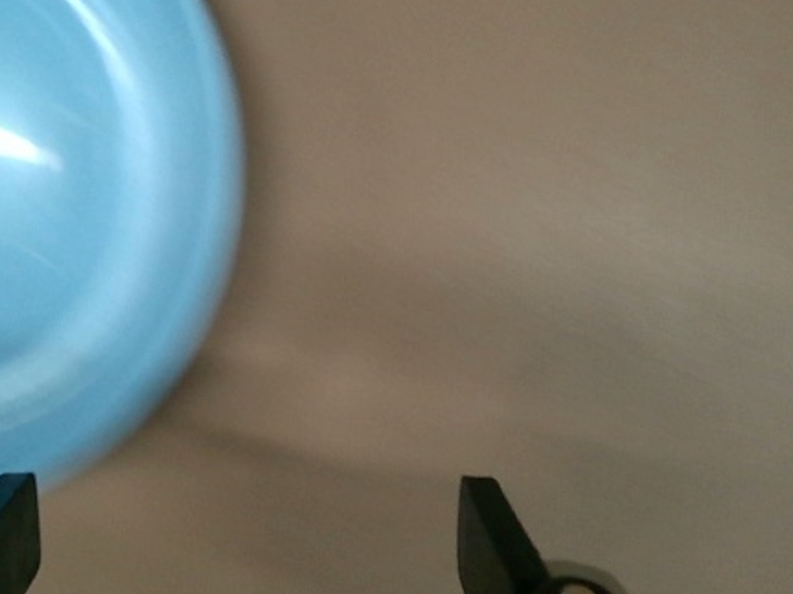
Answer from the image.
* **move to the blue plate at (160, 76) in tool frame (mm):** 27 left, then 107 up, then 48 forward
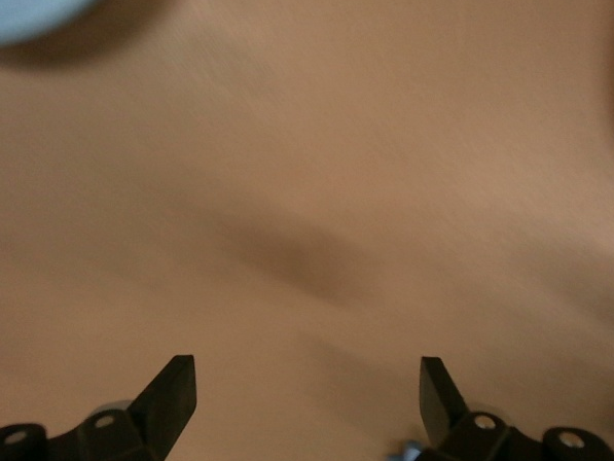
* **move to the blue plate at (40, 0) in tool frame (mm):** 118 left, then 161 up, then 24 forward
